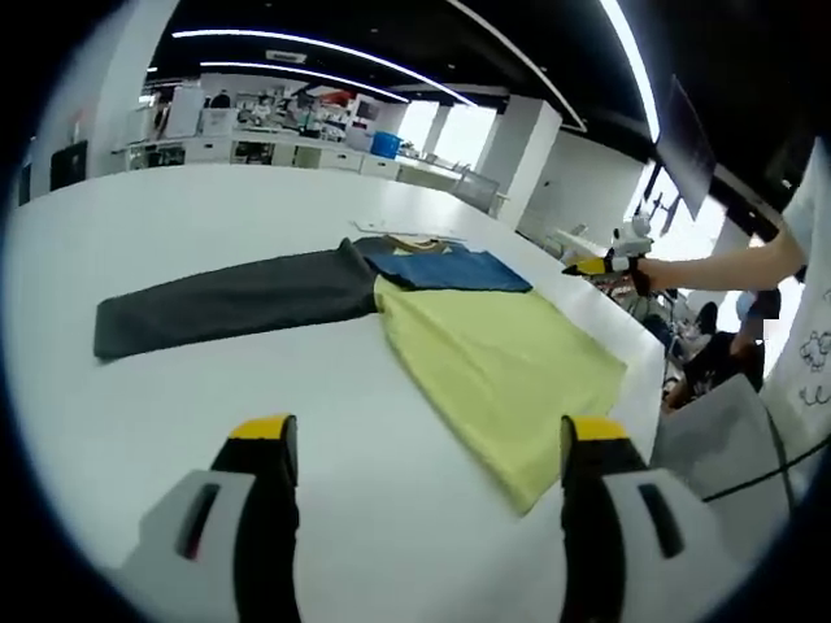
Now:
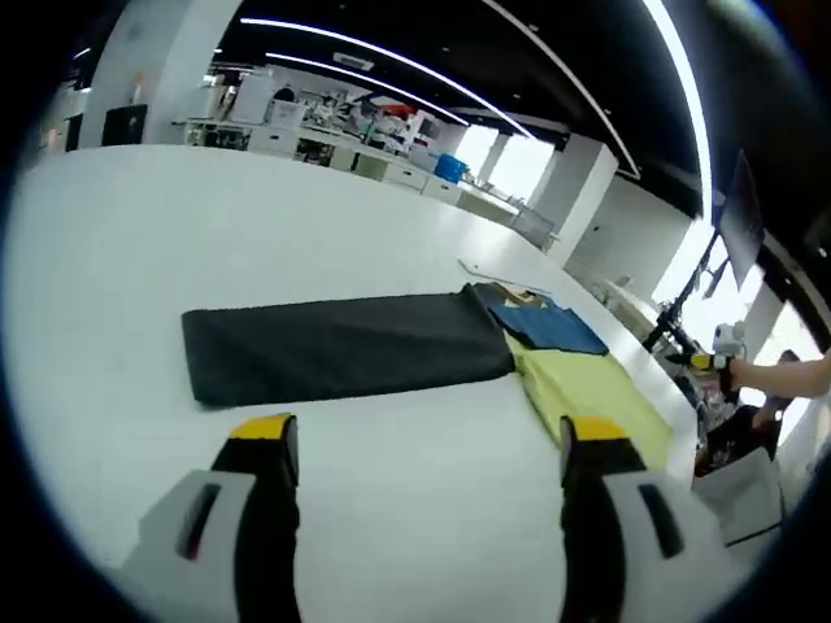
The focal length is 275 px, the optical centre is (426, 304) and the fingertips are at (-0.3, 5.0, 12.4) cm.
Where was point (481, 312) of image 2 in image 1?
[354, 261]
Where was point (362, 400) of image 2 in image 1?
[211, 345]
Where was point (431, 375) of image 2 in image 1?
[276, 320]
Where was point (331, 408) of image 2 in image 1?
[183, 352]
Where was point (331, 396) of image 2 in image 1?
[186, 343]
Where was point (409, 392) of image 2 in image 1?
[252, 336]
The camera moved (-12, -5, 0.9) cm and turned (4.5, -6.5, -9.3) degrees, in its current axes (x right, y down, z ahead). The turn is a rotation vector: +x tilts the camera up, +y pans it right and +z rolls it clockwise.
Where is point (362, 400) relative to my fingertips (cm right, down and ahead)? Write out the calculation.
Same point in image 1: (211, 345)
Lens distortion: too large to triangulate
Depth ≈ 18.4 cm
Right of the camera ≈ -4.5 cm
Down from the camera ≈ 6.9 cm
From the fingertips = (right, down, depth) - fingertips = (-4.5, 6.9, 18.4) - (-0.3, 5.0, 12.4) = (-4.2, 1.9, 6.0) cm
Would closing now pinch that exact spot? no
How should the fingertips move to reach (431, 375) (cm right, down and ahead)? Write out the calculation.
Same point in image 1: (276, 320)
Lens distortion: too large to triangulate
Depth ≈ 23.2 cm
Right of the camera ≈ 0.5 cm
Down from the camera ≈ 6.2 cm
From the fingertips = (right, down, depth) - fingertips = (0.5, 6.2, 23.2) - (-0.3, 5.0, 12.4) = (0.8, 1.2, 10.8) cm
Would closing now pinch that exact spot? no
